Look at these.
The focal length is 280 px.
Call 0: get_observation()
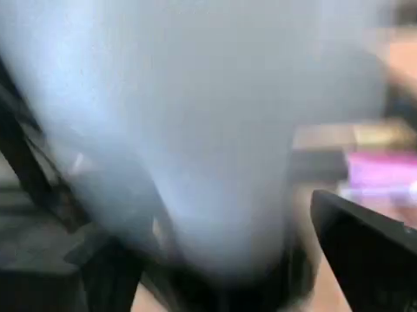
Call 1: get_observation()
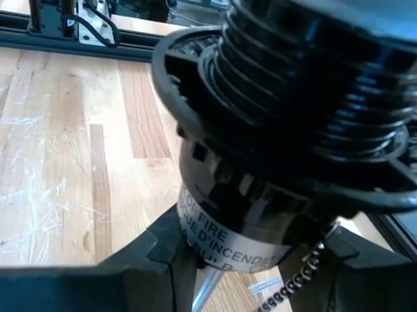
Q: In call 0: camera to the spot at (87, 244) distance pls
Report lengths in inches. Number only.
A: 2.6
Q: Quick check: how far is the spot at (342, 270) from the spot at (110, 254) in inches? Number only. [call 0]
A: 2.7
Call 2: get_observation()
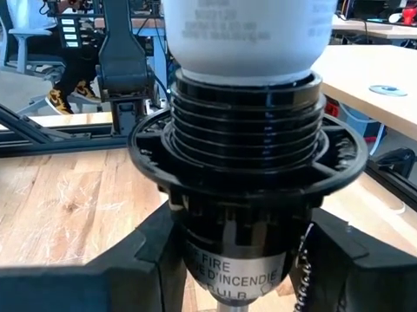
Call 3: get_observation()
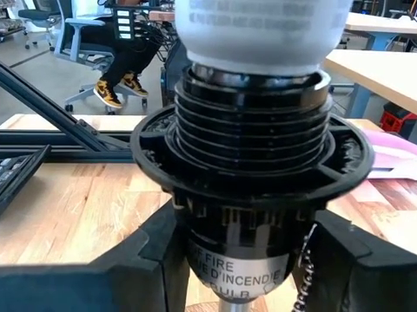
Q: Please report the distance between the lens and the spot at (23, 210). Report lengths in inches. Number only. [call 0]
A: 22.0
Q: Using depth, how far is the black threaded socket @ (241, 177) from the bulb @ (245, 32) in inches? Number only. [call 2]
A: 1.2
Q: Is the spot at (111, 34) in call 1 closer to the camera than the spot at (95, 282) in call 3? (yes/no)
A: no
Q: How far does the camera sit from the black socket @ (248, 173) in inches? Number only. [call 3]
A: 2.5
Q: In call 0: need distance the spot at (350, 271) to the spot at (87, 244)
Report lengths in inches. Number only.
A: 2.9
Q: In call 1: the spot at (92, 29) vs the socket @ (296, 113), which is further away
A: spot at (92, 29)
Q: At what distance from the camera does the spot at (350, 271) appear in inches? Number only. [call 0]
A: 3.2
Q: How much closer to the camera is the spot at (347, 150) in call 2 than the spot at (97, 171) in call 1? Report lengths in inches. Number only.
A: 7.8
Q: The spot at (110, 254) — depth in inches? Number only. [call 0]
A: 2.8
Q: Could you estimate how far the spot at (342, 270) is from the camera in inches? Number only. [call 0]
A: 3.4
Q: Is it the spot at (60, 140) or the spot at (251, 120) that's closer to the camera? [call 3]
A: spot at (251, 120)
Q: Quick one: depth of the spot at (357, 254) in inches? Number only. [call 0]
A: 3.1
